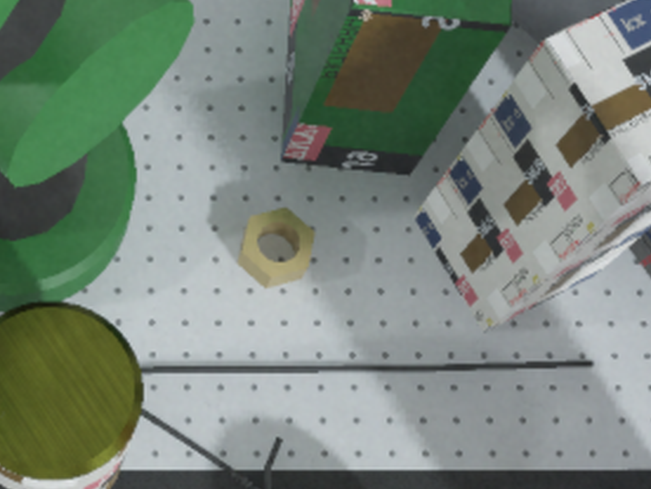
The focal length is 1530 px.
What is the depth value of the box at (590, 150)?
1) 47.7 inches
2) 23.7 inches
2
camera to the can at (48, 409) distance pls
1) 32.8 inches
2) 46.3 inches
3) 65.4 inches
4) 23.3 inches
4
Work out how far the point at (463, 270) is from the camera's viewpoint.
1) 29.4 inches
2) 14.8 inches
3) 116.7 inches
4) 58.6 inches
1
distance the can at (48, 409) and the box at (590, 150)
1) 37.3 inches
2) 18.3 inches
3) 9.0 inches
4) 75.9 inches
3
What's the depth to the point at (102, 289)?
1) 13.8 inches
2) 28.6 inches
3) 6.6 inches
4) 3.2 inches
2
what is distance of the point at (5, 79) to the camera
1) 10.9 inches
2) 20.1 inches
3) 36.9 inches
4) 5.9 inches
2
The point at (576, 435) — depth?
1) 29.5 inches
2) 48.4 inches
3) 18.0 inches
1
